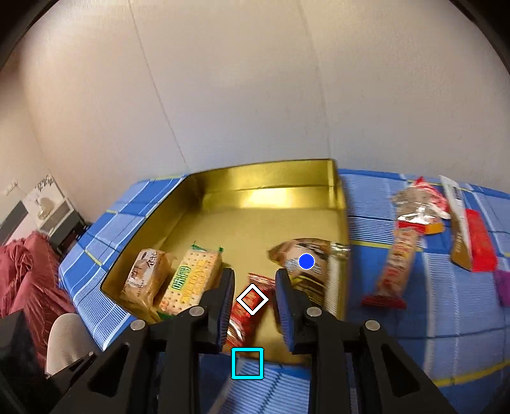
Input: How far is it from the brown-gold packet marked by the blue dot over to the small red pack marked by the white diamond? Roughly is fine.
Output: 60mm
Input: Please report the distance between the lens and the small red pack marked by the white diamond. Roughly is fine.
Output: 170mm
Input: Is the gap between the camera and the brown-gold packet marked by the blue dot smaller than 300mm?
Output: Yes
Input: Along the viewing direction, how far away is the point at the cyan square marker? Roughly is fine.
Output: 139mm
